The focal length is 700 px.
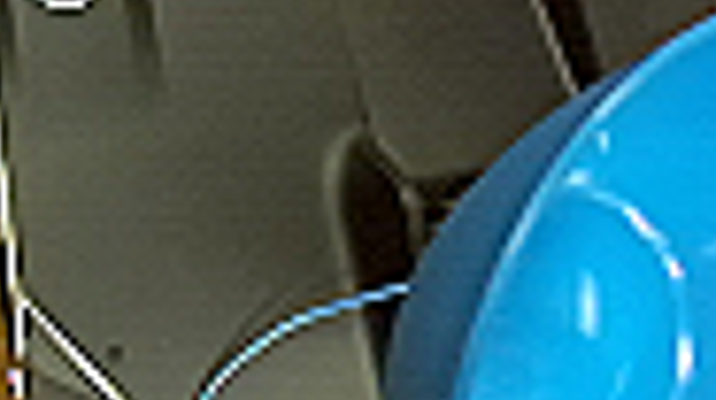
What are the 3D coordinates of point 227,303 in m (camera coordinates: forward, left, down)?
(0.398, 0.075, 0.059)

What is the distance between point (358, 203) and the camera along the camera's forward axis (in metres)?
0.433

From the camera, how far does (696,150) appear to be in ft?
0.595

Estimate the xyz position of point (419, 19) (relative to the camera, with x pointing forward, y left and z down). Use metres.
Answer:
(0.502, -0.043, -0.130)

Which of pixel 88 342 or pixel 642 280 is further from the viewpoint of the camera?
pixel 88 342

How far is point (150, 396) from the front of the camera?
1.228 feet

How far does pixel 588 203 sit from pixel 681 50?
49 mm

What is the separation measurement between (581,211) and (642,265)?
0.077 feet

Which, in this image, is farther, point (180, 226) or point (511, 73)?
point (511, 73)

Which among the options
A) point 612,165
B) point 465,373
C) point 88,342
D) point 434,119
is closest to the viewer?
point 465,373

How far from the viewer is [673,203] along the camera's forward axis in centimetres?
19.0

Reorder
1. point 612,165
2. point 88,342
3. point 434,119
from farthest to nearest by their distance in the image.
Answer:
point 434,119 → point 88,342 → point 612,165

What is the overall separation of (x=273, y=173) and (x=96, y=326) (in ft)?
0.445

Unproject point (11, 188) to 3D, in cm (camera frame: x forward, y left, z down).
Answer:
(37.2, 19.4, -0.6)

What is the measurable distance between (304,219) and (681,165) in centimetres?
26.5

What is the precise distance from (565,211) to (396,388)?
0.199 ft

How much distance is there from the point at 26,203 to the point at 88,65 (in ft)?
0.293

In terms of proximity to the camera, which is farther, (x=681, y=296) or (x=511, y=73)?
(x=511, y=73)

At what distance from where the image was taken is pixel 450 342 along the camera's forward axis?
5.39 inches

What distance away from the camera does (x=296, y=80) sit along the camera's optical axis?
439mm

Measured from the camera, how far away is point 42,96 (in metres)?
0.385

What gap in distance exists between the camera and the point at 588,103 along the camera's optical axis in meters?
0.134

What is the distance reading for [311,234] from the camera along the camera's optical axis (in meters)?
0.424
